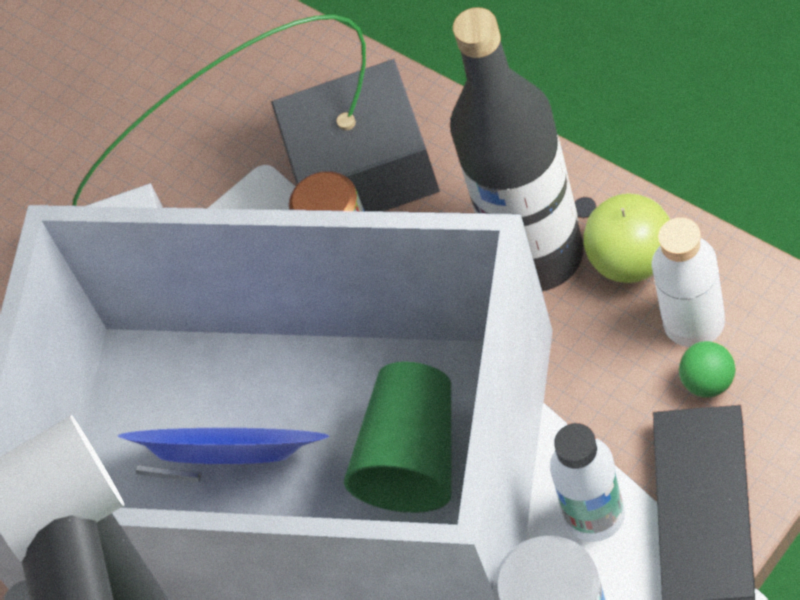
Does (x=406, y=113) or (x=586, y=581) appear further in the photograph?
(x=406, y=113)

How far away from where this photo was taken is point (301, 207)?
1785 mm

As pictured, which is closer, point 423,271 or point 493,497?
point 493,497

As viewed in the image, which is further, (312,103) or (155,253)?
(312,103)

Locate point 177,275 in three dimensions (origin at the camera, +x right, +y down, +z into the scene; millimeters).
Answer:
(-172, -19, 1826)

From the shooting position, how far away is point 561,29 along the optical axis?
307.6 cm

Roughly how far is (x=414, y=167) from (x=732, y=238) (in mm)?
259

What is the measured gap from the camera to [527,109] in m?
1.694

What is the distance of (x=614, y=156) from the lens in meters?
2.960

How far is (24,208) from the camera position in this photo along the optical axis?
2004 mm

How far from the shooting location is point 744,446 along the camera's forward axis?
5.727 feet

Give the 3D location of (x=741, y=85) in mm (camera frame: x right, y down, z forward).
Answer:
(432, -271, 2977)

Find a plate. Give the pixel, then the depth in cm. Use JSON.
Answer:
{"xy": [223, 450], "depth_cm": 170.8}

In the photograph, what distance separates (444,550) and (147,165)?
1.824 ft

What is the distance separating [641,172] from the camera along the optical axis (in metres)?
2.940

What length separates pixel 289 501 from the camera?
71.20 inches

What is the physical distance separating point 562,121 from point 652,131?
0.384 feet

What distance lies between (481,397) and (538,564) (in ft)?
0.399
